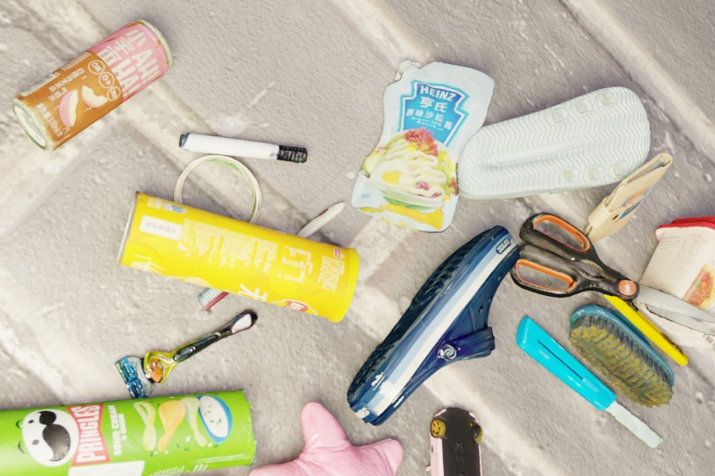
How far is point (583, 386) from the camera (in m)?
0.900
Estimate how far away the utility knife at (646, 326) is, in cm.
92.0
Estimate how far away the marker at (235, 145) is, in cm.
81.4
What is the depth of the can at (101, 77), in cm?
75.2
